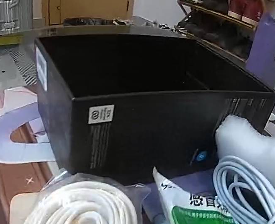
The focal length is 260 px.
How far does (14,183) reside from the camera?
15.5 centimetres

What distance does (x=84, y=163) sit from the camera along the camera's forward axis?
0.140 m

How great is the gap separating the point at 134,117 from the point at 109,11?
260.3 cm

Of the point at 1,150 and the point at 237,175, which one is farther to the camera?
the point at 1,150

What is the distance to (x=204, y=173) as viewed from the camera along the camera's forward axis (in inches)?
7.96

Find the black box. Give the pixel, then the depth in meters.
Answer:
[146, 108], 0.138 meters

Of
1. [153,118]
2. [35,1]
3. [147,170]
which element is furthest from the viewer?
[35,1]

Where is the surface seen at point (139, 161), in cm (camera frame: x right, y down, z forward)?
(0.1, 3.1, 15.9)

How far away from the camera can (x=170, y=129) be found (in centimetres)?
15.3

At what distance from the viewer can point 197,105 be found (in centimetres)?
15.2

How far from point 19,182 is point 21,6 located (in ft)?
5.698

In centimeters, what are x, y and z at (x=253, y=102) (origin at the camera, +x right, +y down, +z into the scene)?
(8.9, -1.2, 18.3)

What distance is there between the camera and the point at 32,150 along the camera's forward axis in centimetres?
18.7

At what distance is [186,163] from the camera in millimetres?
183

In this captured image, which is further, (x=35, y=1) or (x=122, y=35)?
(x=35, y=1)

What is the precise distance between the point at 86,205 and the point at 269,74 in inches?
60.64

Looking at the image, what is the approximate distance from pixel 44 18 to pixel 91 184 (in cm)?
237.6

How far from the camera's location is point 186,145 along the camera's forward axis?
16.9 cm
